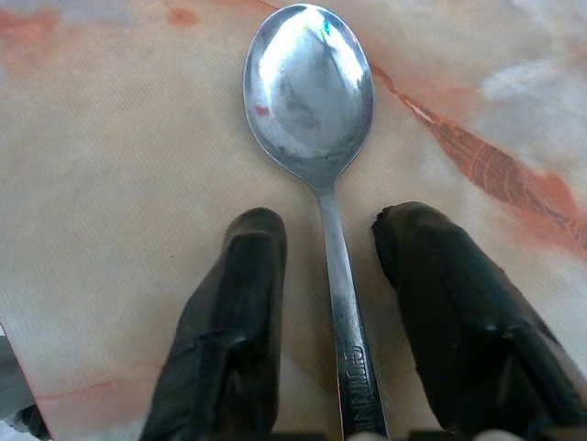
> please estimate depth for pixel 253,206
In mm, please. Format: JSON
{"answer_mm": 107}
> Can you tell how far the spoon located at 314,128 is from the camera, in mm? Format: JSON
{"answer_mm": 121}
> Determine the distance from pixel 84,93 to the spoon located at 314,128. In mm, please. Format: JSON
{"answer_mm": 80}
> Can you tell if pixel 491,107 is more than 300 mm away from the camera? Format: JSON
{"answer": false}
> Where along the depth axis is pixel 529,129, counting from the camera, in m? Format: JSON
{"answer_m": 0.121}
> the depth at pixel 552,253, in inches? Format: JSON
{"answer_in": 4.1}
